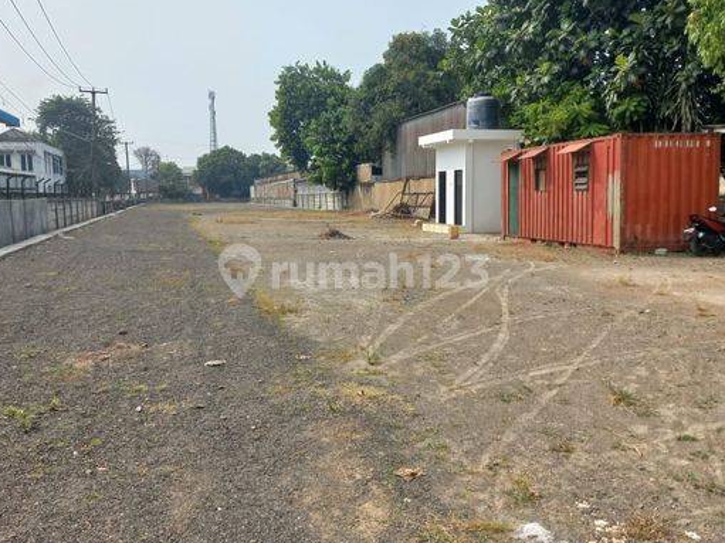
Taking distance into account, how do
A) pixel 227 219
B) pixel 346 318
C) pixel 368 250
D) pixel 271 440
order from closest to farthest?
pixel 271 440 → pixel 346 318 → pixel 368 250 → pixel 227 219

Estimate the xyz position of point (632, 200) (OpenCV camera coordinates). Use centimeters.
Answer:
(566, -149, 1493)

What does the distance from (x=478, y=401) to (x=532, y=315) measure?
3.64 meters

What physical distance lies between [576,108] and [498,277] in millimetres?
8405

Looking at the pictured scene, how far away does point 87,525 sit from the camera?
3355 millimetres

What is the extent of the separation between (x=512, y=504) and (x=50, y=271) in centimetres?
1294

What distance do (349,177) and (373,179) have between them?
5.10m

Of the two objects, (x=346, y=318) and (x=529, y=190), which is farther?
(x=529, y=190)

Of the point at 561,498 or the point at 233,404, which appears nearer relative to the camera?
the point at 561,498

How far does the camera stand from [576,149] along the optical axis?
16.2 metres

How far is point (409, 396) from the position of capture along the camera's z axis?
17.9 ft

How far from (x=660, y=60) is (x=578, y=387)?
47.6 feet

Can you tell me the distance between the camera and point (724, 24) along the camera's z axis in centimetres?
1297

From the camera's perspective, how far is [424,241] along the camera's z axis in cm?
2115

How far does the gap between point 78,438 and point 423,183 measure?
100 ft

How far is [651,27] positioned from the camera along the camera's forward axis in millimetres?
17197

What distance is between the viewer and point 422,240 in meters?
21.7

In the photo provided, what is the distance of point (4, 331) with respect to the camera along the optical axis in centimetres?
810

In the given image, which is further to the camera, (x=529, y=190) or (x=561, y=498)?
(x=529, y=190)

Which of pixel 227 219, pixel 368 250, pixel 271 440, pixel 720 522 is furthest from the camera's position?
pixel 227 219

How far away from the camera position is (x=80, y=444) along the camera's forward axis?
442 cm

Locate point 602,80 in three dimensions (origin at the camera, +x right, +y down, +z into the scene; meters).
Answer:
(6.40, -5.12, 18.96)

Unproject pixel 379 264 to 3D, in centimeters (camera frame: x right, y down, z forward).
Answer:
(36, -15, 1479)
